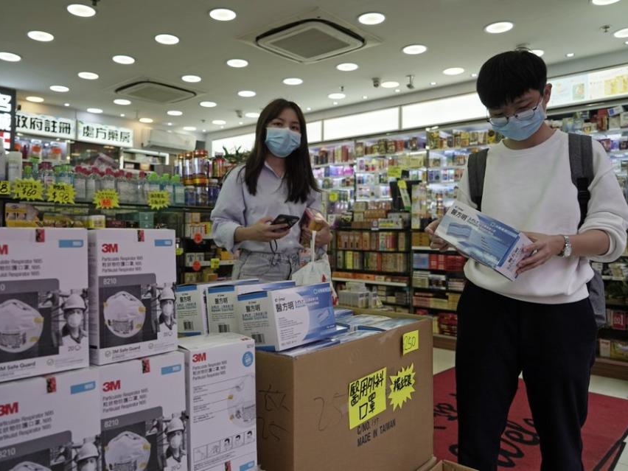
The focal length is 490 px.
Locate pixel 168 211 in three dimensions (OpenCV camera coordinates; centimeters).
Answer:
(-93, -16, 310)

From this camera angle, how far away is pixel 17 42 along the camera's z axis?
6145mm

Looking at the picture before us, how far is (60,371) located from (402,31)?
584 cm

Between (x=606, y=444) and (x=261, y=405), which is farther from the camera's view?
(x=606, y=444)

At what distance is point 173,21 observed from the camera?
5466 millimetres

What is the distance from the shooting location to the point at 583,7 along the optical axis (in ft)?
17.2

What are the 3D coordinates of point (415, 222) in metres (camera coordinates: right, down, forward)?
(1.15, -0.15, 5.56)

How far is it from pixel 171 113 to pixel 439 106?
5456 millimetres

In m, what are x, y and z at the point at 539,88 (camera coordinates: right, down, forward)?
(0.60, -0.40, 1.33)

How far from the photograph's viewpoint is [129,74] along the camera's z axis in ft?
24.8

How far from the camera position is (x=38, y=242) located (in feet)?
2.83

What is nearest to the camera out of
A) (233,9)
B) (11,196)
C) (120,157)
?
(11,196)

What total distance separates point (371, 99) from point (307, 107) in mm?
1376

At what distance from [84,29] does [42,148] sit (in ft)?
15.7

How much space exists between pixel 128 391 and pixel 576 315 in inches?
44.2

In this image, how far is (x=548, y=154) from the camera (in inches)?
54.0

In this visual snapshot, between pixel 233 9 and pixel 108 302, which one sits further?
pixel 233 9

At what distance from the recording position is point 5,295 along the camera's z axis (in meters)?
0.82

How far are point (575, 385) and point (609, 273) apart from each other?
4.15 m

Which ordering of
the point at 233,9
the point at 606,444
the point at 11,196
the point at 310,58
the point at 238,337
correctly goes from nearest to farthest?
the point at 238,337 < the point at 11,196 < the point at 606,444 < the point at 233,9 < the point at 310,58

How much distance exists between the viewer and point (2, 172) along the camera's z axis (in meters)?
2.50

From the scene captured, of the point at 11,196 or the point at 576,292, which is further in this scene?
the point at 11,196

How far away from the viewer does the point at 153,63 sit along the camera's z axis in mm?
6951
